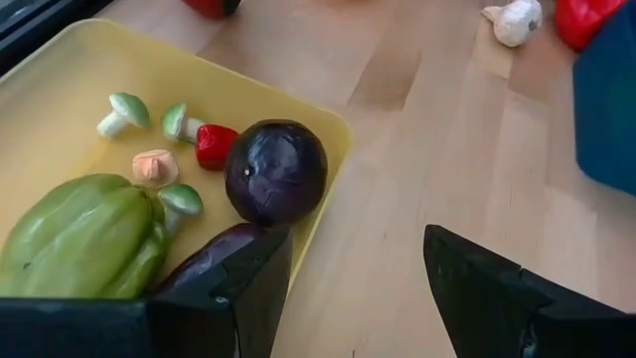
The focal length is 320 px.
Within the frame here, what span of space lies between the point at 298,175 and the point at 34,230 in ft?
0.42

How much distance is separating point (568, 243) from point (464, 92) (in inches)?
6.33

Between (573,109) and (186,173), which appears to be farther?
(573,109)

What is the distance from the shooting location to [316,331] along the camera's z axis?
19.8 centimetres

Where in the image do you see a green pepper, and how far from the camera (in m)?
(85, 239), 0.147 m

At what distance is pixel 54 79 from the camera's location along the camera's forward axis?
243 mm

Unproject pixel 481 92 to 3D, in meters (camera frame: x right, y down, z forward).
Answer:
(0.161, -0.090, 0.321)

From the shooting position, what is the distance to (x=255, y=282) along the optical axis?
73mm

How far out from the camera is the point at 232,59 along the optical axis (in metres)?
0.29

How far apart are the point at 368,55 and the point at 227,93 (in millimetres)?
154

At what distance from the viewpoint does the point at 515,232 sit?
0.25 metres

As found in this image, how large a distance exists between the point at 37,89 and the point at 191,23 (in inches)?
5.33

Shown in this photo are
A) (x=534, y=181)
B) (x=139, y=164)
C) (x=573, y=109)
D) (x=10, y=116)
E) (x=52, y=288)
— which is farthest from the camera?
(x=573, y=109)

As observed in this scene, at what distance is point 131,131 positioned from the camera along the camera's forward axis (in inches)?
9.35

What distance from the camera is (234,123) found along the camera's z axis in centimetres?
25.1

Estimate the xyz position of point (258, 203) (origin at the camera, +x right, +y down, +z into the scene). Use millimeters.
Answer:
(-35, 12, 180)

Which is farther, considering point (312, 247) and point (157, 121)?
point (157, 121)

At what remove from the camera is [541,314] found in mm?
56

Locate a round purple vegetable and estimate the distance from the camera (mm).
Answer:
(276, 171), 179 mm
